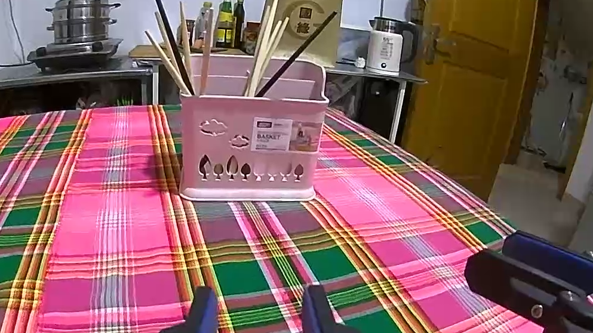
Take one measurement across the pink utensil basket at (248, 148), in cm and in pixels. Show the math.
True size ~ 13.9 cm
Edges: (182, 127), (321, 128)
Size in pixels = sqrt((321 - 182)**2 + (128 - 127)**2) = 139 px
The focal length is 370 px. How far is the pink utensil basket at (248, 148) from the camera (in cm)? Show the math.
Distance = focal length * true size / size in pixels = 370 * 13.9 / 139 = 37.0 cm
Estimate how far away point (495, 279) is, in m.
0.120
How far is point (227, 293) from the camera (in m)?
0.263
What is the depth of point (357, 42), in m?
1.516
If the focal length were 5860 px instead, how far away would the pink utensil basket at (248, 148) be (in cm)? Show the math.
Distance = focal length * true size / size in pixels = 5860 * 13.9 / 139 = 586.0 cm
